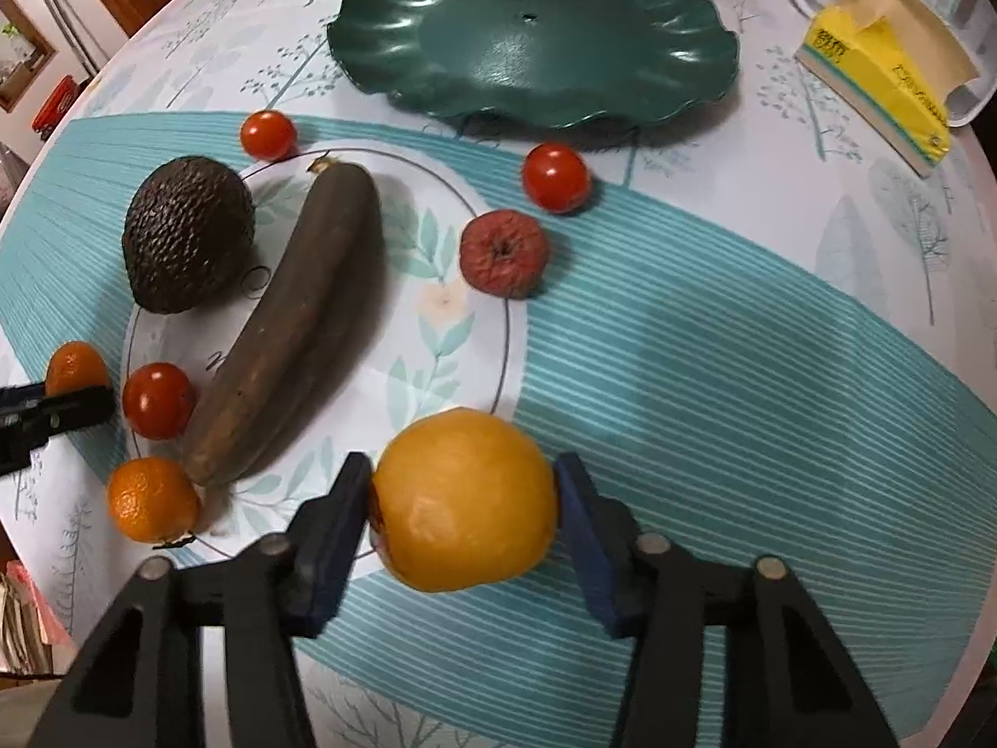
Q1. If an object at the centre and the cherry tomato at pixel (x=157, y=392) were listed from left to right, would the cherry tomato at pixel (x=157, y=392) be listed before or after the centre object?
A1. before

Q2. If a spotlight sweeping sideways lit the dark avocado first and then the shrivelled red fruit at pixel (x=504, y=252), which way was it moving, left or right?
A2. right

Q3. Suppose a bug flipped the camera feed horizontally. Would the cherry tomato at pixel (x=157, y=392) then show up to the left or right of the larger yellow-orange fruit at pixel (x=465, y=502)?
A3. right

Q4. A tight bounding box around the blackened banana must grow to also include the shrivelled red fruit at pixel (x=504, y=252). Which side edge has to be pushed outward, the right or left one?
A4. right

Q5. To crop this photo so the larger yellow-orange fruit at pixel (x=465, y=502) stays in but the dark avocado is cut off, which side should I trim from, left or right?
A5. left

Q6. I want a half-size crop that excludes the blackened banana. Which half do I discard, right or left?
A6. left

